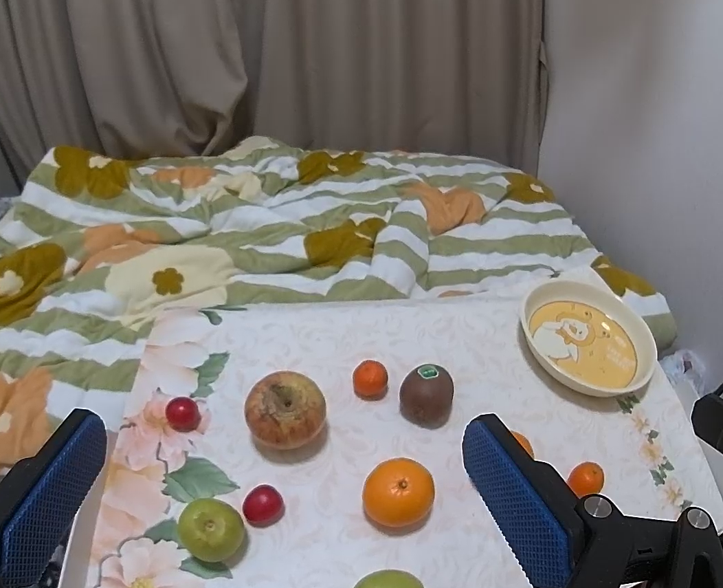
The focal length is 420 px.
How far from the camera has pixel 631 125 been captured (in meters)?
0.952

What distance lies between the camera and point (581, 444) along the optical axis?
38.4 cm

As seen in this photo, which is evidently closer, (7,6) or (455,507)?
(455,507)

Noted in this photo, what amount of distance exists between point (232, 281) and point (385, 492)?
0.650 metres

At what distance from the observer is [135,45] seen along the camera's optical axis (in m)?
1.061

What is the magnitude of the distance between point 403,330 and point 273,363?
0.524 ft

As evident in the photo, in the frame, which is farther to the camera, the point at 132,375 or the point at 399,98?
the point at 399,98

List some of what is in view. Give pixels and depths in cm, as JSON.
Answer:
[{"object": "floral table", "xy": [290, 340], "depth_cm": 48.4}, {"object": "russet apple", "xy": [284, 409], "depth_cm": 34.5}, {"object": "kiwi", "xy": [425, 395], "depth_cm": 38.9}, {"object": "rumpled green-striped flowered quilt", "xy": [221, 244], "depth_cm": 92.8}]

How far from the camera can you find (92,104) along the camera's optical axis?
1.140 meters

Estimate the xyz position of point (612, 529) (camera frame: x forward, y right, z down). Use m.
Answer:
(0.065, 0.053, 0.046)

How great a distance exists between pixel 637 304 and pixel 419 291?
45.6 cm

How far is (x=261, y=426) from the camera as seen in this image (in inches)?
13.26

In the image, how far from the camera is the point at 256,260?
34.73 inches

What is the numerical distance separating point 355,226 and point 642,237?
32.11 inches

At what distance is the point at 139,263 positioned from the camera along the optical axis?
81.1 centimetres

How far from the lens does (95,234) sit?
34.64 inches

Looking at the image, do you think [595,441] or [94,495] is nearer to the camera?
[94,495]

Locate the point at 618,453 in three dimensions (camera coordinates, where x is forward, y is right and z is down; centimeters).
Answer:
(37.2, 28.4, 16.6)
